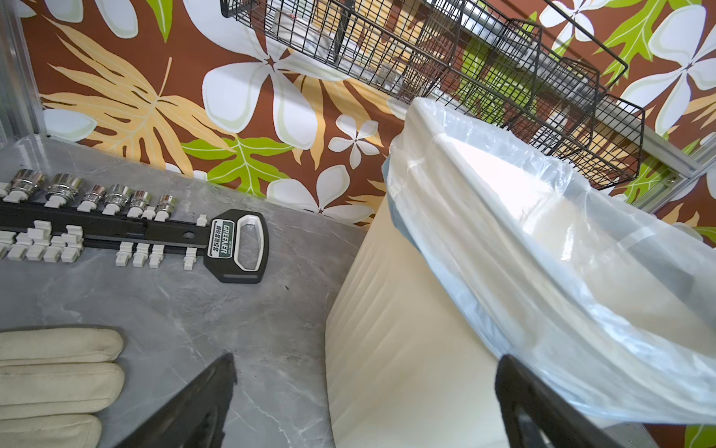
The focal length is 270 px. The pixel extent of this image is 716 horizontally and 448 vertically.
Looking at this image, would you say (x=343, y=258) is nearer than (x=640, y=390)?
No

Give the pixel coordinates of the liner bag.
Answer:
[561,255]

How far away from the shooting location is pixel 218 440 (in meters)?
0.088

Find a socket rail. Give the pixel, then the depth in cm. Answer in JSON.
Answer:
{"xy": [109, 230], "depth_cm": 33.3}

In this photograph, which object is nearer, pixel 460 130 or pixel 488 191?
pixel 488 191

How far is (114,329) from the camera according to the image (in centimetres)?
28.0

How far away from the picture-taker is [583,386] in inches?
3.92

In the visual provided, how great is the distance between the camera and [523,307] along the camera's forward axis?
0.347ft

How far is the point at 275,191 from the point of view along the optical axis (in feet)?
1.781

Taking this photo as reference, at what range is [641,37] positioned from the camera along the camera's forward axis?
41.6 cm

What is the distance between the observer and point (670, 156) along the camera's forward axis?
534 mm

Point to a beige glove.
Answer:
[48, 373]

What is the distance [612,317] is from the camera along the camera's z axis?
0.296 feet

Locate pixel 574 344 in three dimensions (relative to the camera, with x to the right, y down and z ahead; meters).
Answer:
(0.079, 0.041, 0.094)

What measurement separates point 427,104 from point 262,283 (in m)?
0.311

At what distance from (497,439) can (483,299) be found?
3.69 inches

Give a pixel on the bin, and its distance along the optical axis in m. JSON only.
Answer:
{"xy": [396, 316], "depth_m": 0.196}

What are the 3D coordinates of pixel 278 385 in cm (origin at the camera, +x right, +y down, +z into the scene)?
(-9.0, 17.1, 30.5)

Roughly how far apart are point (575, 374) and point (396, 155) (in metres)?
0.158

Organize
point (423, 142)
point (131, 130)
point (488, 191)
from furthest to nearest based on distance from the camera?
1. point (131, 130)
2. point (423, 142)
3. point (488, 191)

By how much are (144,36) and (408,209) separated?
0.455m
